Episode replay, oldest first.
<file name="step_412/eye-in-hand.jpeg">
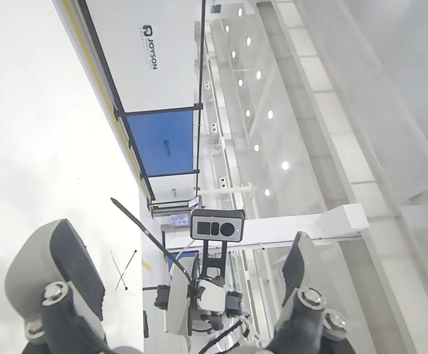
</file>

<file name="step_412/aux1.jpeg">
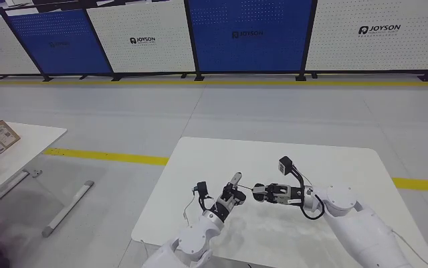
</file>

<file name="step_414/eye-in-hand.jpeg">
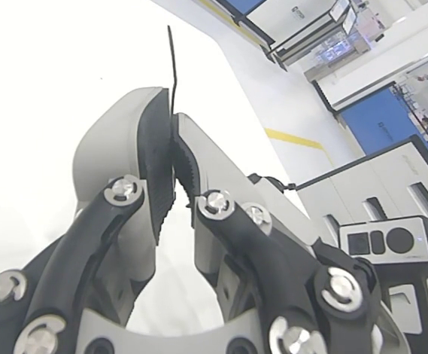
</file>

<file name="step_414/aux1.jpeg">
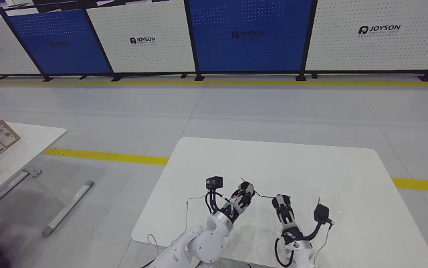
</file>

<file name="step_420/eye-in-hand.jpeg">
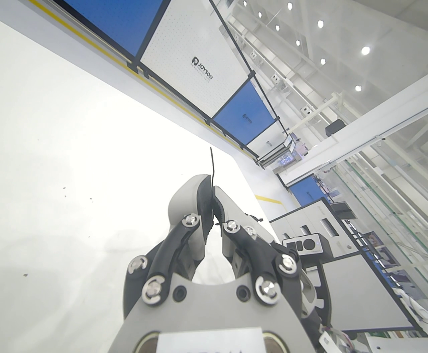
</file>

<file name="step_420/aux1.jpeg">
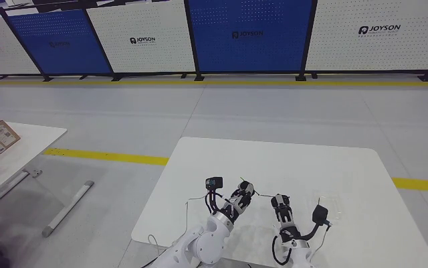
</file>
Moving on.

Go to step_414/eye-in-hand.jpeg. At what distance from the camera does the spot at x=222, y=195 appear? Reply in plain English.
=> It's roughly 0.10 metres from the lens.
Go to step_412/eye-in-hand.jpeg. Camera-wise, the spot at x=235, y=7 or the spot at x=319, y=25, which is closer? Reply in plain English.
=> The spot at x=319, y=25 is closest.
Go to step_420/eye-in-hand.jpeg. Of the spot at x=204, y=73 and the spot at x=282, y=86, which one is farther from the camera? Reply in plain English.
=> The spot at x=282, y=86 is the farther one.
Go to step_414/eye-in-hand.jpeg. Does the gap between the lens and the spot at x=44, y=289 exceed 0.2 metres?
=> No.
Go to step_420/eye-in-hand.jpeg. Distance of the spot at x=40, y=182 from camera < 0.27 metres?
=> Yes.
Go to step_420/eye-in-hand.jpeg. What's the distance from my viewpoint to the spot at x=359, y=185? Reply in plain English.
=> Around 3.97 metres.
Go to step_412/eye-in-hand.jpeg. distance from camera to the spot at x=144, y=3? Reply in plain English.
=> Depth: 1.90 metres.
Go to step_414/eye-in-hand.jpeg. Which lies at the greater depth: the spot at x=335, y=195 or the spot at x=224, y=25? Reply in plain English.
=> The spot at x=224, y=25 lies farther out.
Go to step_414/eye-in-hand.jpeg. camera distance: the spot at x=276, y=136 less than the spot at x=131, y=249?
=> No.
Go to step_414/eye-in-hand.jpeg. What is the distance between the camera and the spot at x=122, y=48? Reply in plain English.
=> That's 0.40 metres.
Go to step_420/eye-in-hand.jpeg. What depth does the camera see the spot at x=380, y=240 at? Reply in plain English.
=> 3.50 metres from the camera.
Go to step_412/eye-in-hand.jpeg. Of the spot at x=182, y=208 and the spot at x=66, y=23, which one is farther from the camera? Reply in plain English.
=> The spot at x=182, y=208, it's more distant.
